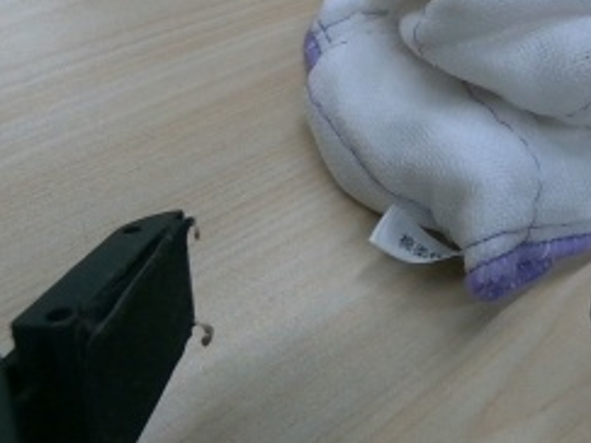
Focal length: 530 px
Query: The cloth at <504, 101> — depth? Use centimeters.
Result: It's about 13.6 cm away.
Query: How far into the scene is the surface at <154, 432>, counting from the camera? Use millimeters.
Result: Its depth is about 122 mm.
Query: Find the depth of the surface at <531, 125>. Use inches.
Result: Estimated at 5.3 in.
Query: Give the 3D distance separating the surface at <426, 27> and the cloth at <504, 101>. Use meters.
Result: About 0.030 m, straight-line.
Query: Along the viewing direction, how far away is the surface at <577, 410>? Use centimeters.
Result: Around 12.7 cm.
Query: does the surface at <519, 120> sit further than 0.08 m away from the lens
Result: yes
